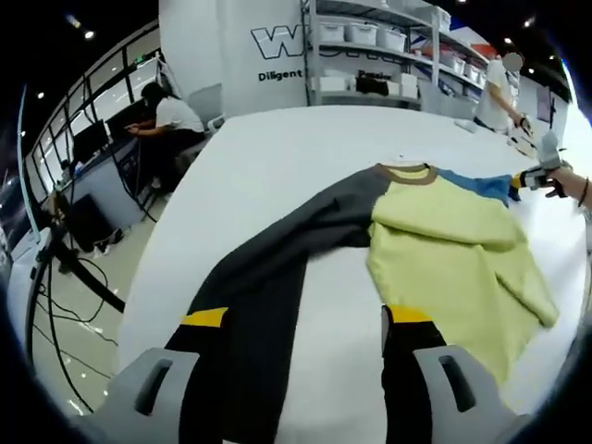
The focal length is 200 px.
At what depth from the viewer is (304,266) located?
0.20 m

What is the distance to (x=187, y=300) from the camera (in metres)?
0.17

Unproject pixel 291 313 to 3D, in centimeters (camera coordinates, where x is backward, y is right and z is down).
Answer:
(-16.2, -0.8, 8.1)

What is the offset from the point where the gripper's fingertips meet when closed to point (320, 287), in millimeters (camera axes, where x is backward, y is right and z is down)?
(-58, 22, 12)

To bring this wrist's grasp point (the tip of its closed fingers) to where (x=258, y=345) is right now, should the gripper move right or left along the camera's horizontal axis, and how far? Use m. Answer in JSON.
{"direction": "left", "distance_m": 0.032}

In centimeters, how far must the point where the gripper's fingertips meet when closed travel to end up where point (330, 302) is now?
5.9

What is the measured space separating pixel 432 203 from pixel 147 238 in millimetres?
1830

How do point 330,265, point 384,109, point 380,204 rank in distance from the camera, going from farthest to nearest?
point 384,109, point 380,204, point 330,265

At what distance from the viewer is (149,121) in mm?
1191

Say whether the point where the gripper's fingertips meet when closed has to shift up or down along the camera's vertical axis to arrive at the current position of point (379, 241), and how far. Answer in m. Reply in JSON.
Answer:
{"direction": "up", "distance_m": 0.029}

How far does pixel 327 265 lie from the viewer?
200mm

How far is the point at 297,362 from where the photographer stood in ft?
0.43

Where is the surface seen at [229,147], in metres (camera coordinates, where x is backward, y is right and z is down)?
(-0.474, -0.188, -0.199)

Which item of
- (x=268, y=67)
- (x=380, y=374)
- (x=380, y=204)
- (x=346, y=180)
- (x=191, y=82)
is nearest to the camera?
(x=380, y=374)

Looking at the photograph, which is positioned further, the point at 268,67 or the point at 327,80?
the point at 268,67

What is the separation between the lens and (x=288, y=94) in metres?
2.06

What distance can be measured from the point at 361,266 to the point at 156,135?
183.7 centimetres

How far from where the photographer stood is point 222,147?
486 mm

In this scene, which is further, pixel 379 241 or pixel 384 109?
pixel 384 109

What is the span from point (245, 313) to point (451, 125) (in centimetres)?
113.6

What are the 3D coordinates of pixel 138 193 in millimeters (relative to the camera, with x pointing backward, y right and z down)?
(-1350, -1506, -265)

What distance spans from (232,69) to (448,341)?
2654 mm

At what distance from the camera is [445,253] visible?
184mm

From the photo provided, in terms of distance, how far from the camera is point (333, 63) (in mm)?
1835

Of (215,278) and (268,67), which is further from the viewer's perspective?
(268,67)

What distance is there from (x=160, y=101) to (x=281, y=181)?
1699 mm

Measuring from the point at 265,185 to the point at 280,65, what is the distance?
234.7 centimetres
